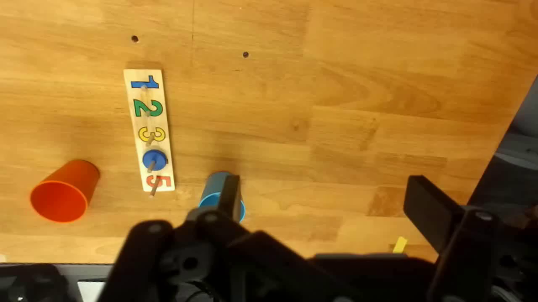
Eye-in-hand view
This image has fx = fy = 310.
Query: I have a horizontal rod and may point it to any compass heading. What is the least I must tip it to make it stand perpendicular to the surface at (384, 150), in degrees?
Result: 90
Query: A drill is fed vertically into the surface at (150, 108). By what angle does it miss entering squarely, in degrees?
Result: 1
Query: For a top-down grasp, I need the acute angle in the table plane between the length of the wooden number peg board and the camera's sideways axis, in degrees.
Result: 87
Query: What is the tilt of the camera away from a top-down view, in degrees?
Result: 28
